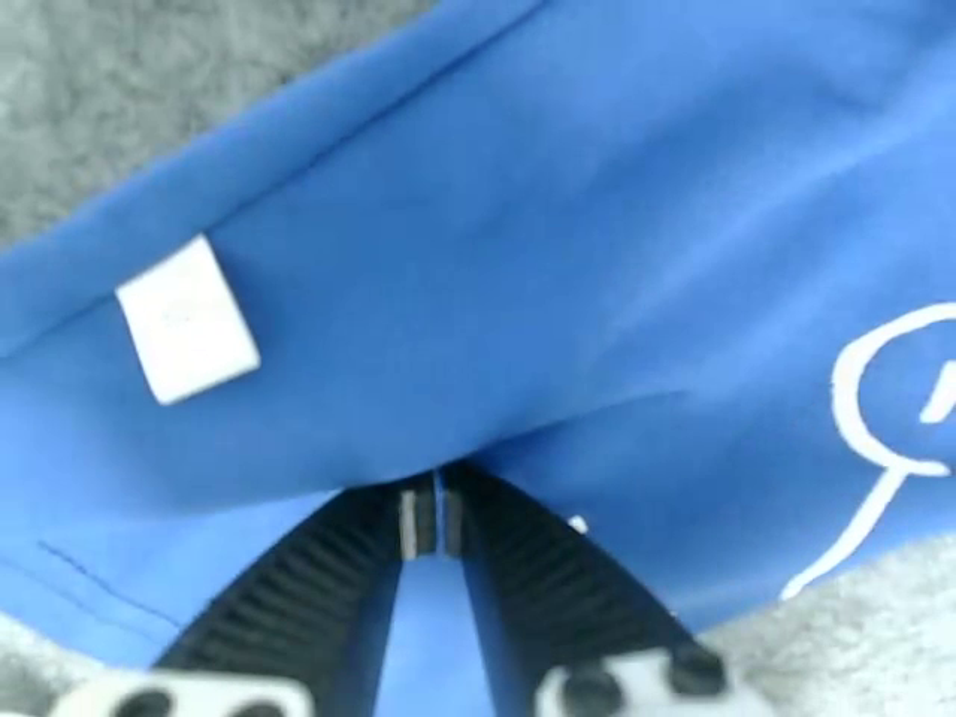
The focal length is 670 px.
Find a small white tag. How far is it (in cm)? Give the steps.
Position in the image: (194, 344)
Edges: (156, 265), (212, 386)
Size in pixels = sqrt((212 - 156)**2 + (386 - 265)**2) = 133 px
True size ~ 2.0 cm
Depth = focal length * true size / size in pixels = 670 * 2.0 / 133 = 10.1 cm
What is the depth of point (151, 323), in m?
0.101
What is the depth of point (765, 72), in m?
0.093
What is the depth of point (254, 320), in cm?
10.3
